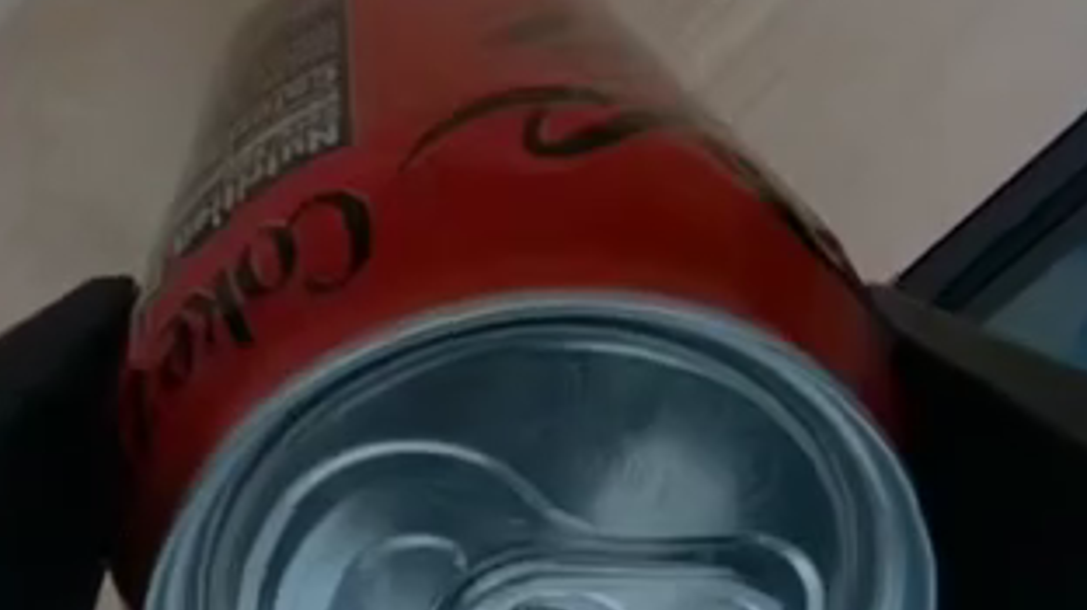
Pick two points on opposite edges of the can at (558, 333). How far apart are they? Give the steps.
True span: about 5.5 cm
Opposite edges: (135, 336), (877, 331)
Apparent span = sqrt((877 - 135)^2 + (336 - 331)^2) = 742 px
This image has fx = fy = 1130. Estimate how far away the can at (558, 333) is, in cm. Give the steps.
Depth = focal length * true span / apparent span = 1130 * 5.5 / 742 = 8.4 cm
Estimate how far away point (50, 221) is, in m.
0.203
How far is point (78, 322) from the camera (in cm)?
8.7
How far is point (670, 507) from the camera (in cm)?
7.7
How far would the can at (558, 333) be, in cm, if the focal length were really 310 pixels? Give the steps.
Depth = focal length * true span / apparent span = 310 * 5.5 / 742 = 2.3 cm
